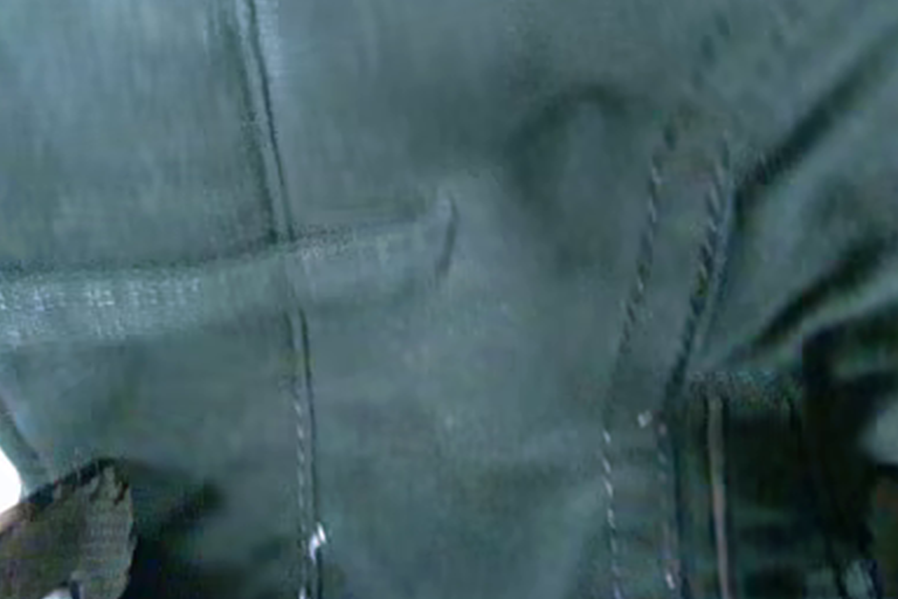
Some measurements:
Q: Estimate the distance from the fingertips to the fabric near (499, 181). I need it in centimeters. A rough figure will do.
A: 4 cm
